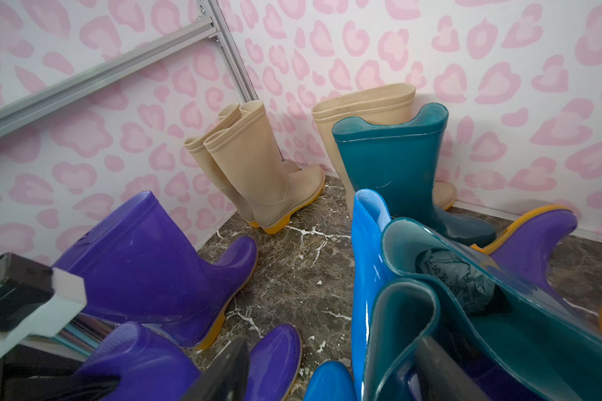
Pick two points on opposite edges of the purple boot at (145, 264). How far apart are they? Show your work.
Physical size ≈ 25.6 cm
Edges: (83, 236), (228, 303)
Size in pixels = √((228 − 83)² + (303 − 236)²) = 160 px
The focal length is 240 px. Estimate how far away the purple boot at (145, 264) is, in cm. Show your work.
Depth = focal length × physical size / size in pixels = 240 × 25.6 / 160 = 38.4 cm
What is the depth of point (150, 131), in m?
0.569
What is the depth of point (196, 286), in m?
0.425
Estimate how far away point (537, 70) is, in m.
0.351
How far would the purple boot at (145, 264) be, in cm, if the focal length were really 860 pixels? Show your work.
Depth = focal length × physical size / size in pixels = 860 × 25.6 / 160 = 137.6 cm
